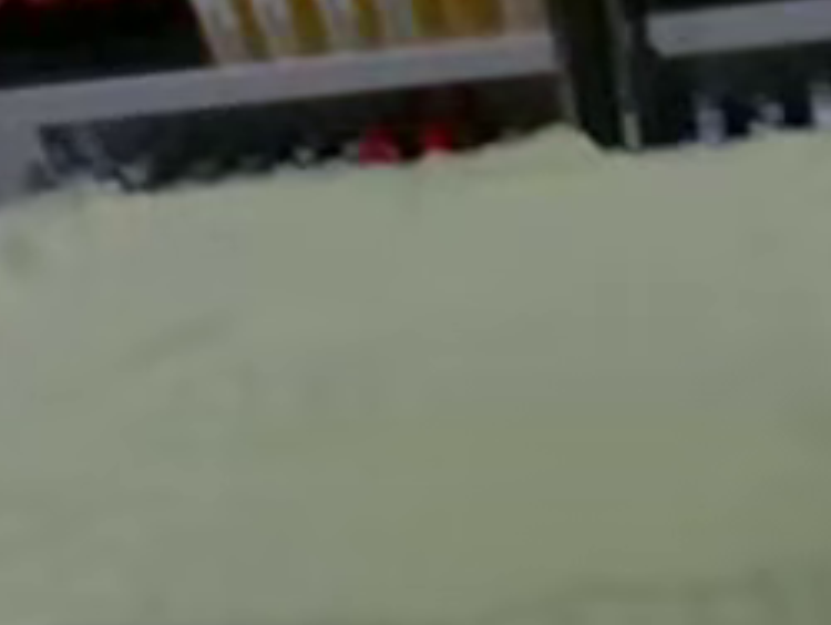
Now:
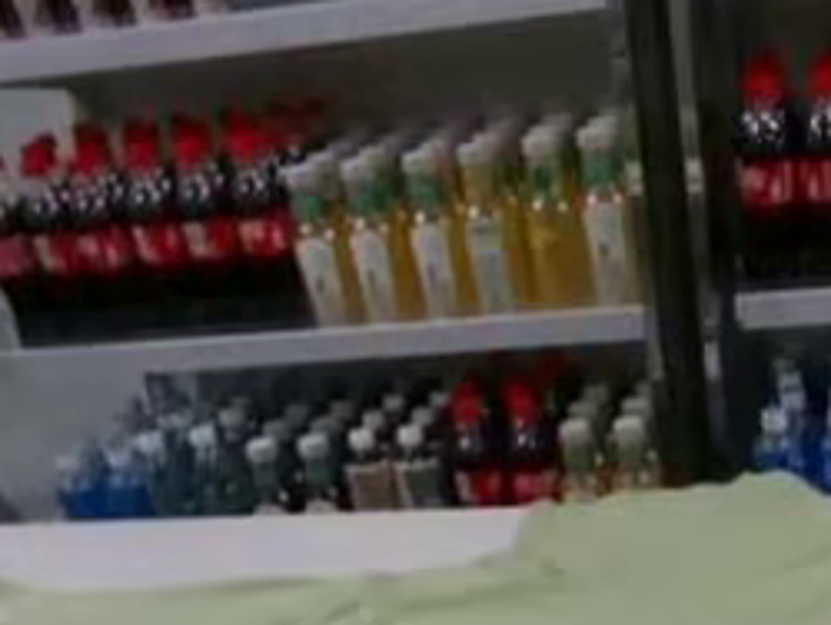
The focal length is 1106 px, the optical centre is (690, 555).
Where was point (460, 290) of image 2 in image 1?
[362, 20]
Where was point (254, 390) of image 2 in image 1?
[158, 147]
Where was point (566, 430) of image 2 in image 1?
hidden
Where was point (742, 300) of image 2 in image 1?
[655, 23]
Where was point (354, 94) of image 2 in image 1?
out of view
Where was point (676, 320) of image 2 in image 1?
[586, 42]
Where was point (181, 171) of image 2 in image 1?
out of view
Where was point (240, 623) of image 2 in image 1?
[138, 282]
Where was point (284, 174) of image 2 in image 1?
out of view
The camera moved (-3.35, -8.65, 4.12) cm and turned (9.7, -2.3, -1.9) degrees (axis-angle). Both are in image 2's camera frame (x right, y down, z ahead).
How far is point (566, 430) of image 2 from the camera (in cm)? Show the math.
In image 1: hidden, so can't triangulate
Depth ~ 138.6 cm
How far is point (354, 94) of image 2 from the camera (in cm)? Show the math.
In image 1: out of view, so can't triangulate
Depth ~ 149.3 cm
